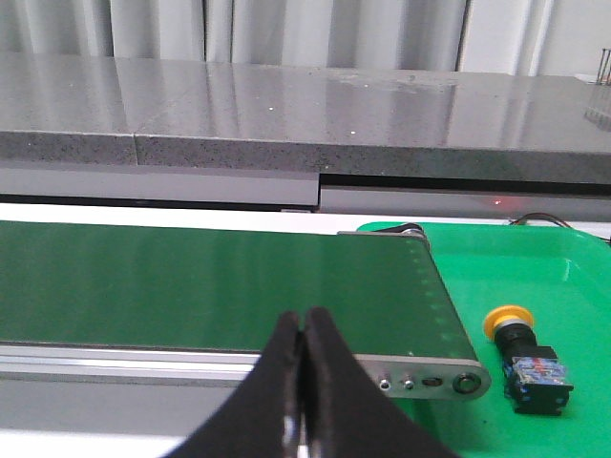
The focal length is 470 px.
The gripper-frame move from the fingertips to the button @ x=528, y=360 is 15.2 cm right, 13.7 cm down and 17.6 cm forward.
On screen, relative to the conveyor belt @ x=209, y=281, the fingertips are lower.
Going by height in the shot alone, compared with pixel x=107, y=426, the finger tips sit higher.
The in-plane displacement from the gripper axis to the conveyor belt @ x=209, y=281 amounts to 7.1 cm left and 8.9 cm down.
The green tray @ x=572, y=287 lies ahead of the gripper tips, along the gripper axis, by 32.1 cm.
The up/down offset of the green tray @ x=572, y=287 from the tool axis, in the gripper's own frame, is 15.9 cm down.
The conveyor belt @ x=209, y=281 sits 23.0 cm from the gripper's fingertips.
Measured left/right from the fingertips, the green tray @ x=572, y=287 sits 26.2 cm right.
